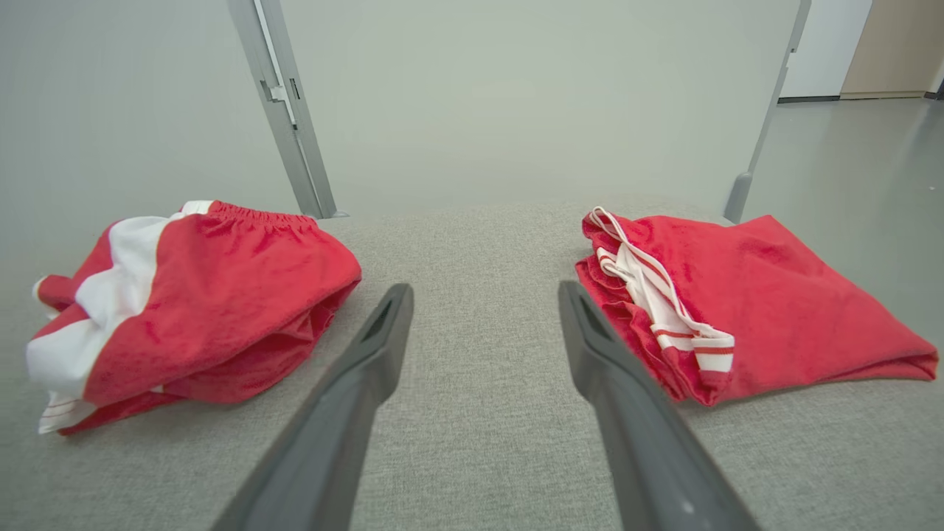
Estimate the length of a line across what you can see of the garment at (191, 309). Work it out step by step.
Physical span ≈ 11.2 cm
Endpoints: (174, 214), (209, 401)
Span in the image = √((209 − 174)² + (401 − 214)²) = 190 px
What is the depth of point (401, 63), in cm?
64.7
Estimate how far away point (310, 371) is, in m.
0.234
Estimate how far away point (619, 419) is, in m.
0.068
